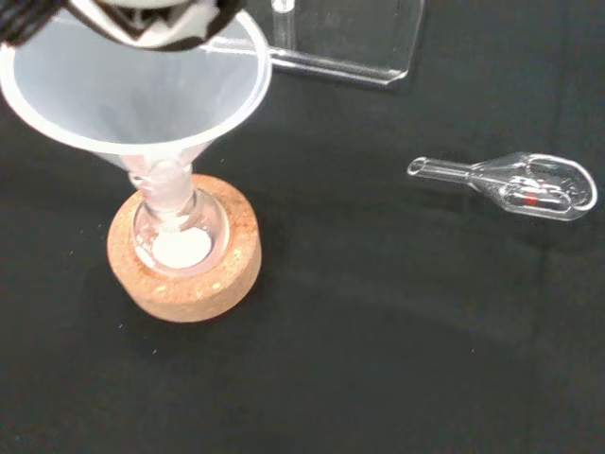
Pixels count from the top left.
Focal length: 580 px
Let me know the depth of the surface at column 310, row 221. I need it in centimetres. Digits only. 34.4
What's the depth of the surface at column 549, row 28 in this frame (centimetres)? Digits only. 42.7
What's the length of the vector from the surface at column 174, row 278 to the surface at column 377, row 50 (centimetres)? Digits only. 22.7
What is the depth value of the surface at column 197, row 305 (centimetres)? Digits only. 29.5
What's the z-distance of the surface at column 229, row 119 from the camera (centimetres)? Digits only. 20.7
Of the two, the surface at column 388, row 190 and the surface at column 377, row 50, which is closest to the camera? surface at column 388, row 190
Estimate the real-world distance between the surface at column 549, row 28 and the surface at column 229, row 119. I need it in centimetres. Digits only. 32.0
